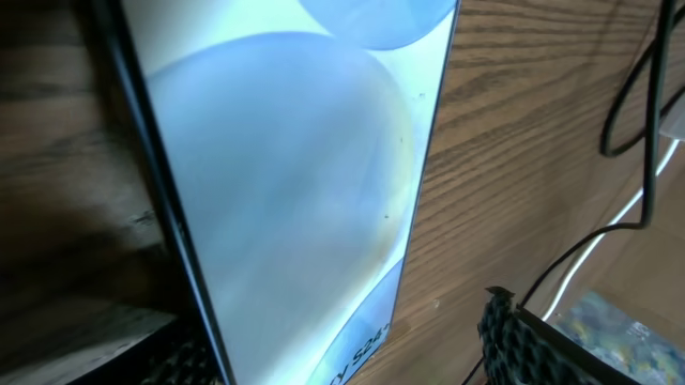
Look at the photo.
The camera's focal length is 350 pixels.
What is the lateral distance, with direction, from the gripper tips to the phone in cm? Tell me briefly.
1.1 centimeters to the left.

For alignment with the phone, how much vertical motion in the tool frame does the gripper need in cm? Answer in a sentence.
It's 6.1 centimeters up.

